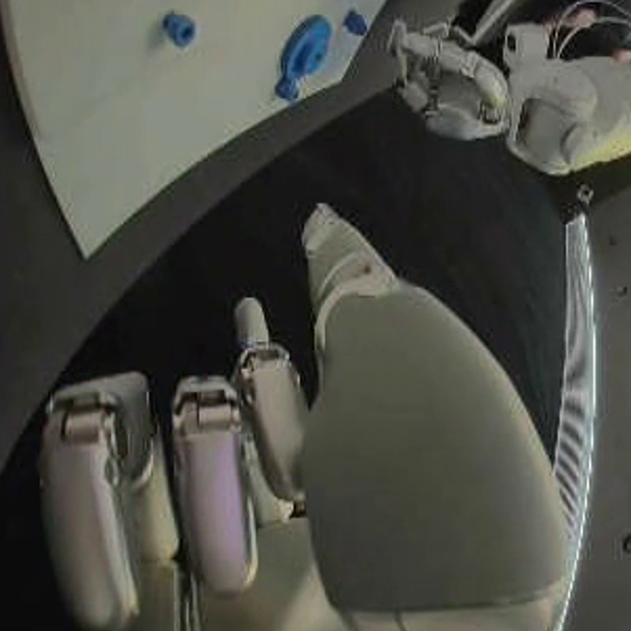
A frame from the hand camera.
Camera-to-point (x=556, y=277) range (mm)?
Roughly 1621 millimetres.
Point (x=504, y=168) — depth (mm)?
Roughly 1576 millimetres.
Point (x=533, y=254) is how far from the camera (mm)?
Roughly 1464 millimetres.
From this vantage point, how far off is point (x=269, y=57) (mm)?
Roughly 219 millimetres.
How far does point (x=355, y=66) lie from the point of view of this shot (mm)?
Roughly 391 millimetres.
